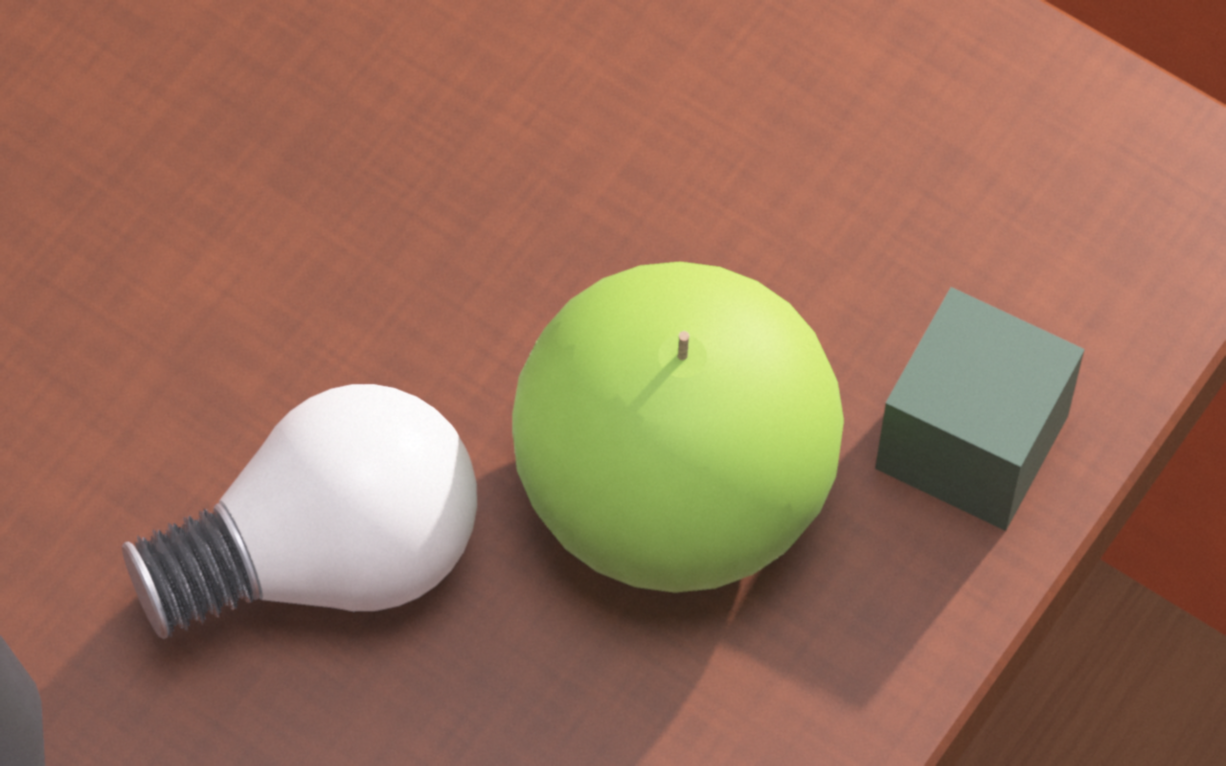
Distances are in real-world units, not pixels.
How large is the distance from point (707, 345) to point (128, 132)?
0.192 meters

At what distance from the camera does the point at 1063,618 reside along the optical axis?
78.63 inches

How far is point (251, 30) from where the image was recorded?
1.187 m

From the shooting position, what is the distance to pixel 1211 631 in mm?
1996

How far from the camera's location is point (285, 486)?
1.073m

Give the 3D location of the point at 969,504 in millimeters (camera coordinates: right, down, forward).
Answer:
(89, 30, 1122)

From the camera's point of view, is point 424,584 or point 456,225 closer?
point 424,584

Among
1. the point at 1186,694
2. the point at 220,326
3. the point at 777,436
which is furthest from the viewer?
the point at 1186,694

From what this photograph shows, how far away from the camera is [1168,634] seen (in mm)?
1995

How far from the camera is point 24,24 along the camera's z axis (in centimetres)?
118.6

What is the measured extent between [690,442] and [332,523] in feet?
0.286

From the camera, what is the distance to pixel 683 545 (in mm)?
1066

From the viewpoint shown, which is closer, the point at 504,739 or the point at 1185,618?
the point at 504,739

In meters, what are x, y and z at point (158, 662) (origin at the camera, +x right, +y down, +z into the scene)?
(-0.111, 0.068, 1.104)

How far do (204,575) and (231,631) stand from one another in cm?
3.6

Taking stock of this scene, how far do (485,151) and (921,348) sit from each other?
0.449ft

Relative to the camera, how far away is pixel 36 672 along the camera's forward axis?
110.2 cm
